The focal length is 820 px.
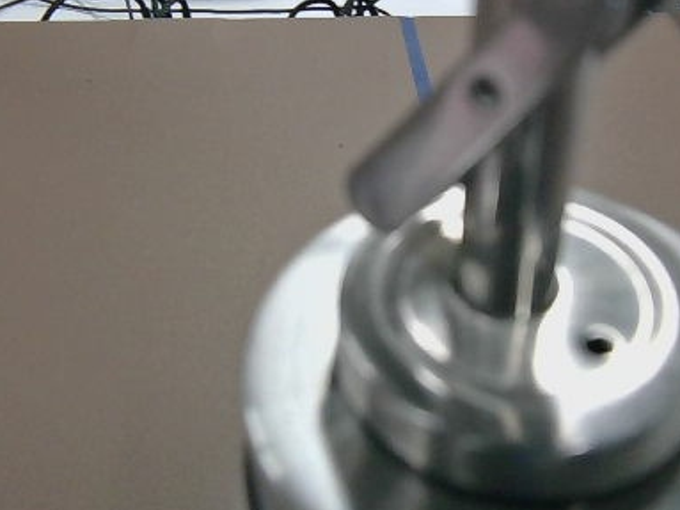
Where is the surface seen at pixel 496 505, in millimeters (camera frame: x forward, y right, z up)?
(165, 31, -50)

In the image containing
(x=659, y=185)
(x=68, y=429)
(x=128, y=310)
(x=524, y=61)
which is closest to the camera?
(x=524, y=61)

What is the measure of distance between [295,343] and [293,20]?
44.2cm

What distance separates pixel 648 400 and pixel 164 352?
257 mm

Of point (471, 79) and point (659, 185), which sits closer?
point (471, 79)

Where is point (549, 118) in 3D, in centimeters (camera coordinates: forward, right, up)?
(13.6, 3.5, 2.3)

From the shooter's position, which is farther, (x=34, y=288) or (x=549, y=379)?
(x=34, y=288)

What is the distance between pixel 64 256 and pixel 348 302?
0.899 feet

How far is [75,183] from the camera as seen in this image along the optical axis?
0.458 m

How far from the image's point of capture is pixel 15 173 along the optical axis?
1.518 ft

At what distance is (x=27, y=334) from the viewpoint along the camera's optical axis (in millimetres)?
383

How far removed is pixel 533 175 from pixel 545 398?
0.045 m

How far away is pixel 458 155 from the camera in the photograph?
0.141 metres

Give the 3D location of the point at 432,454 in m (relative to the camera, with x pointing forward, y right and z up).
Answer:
(0.165, 0.018, -0.040)

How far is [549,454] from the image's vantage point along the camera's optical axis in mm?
158

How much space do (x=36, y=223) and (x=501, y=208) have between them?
33.8 cm

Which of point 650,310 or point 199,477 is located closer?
point 650,310

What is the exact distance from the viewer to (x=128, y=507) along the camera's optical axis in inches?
12.76

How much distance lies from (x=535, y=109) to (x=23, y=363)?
301 mm

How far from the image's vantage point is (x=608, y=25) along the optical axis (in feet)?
0.382

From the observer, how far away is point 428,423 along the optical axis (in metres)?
0.164

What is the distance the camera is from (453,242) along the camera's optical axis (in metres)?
0.184

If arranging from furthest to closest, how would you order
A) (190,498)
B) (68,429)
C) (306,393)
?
(68,429) → (190,498) → (306,393)
